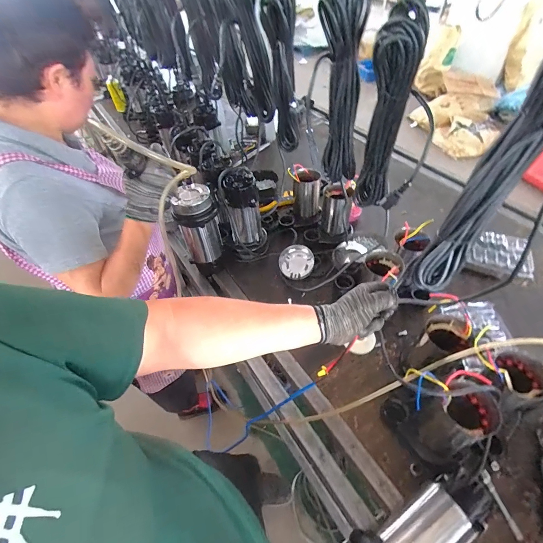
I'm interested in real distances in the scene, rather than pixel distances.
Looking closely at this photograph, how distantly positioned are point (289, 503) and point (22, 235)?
1.256 meters

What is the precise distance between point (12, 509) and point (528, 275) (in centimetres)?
114.6

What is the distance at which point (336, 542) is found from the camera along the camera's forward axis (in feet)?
3.748

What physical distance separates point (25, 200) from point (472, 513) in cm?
90.0

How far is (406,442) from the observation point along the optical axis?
0.640m

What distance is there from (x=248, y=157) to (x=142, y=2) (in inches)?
25.36

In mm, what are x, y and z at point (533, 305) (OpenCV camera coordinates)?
(699, 92, 832)

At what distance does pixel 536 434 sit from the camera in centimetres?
64.4

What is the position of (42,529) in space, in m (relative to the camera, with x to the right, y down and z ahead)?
(-0.122, 0.137, 0.166)

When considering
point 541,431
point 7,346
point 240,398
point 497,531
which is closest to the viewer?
point 7,346

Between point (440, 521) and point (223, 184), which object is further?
point (223, 184)

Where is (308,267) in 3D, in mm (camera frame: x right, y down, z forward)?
(112, -13, 940)

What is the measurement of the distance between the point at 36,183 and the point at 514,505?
104.0cm

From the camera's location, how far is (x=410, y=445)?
633mm

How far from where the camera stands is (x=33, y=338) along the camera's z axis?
217mm

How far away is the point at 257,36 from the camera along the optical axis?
734mm

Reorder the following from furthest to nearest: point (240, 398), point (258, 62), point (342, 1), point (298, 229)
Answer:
point (240, 398) > point (298, 229) > point (258, 62) > point (342, 1)

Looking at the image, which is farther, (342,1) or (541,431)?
(541,431)

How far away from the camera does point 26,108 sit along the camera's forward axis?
1.918ft

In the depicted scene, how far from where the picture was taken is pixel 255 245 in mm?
947

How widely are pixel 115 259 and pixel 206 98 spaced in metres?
0.812

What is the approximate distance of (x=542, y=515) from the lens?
1.827 feet

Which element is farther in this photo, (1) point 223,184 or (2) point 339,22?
(1) point 223,184
